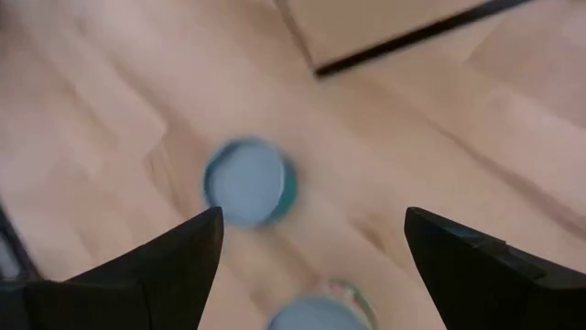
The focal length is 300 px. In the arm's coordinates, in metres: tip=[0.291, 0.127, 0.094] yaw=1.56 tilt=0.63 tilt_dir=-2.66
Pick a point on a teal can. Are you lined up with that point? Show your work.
Teal can: pixel (247, 181)
Spot straight below the gripper: (357, 221)
Error right in the image ~ -0.072 m
Error up in the image ~ 0.027 m
Image right, in the arm's axes = (cos(yaw), sin(yaw)) = (cos(1.56), sin(1.56)) = (0.011, 1.000)
Image up, in the arm's axes = (-sin(yaw), cos(yaw)) = (-1.000, 0.011)
Move = error right * image right + error up * image up = -0.072 * (0.011, 1.000) + 0.027 * (-1.000, 0.011) = (-0.028, -0.072) m
New position = tip + move = (0.291, 0.127) + (-0.028, -0.072) = (0.263, 0.055) m
Distance to move = sqrt((-0.028)**2 + (-0.072)**2) = 0.077 m
Lined up (within 0.02 m)? 0.077 >= 0.02, so no
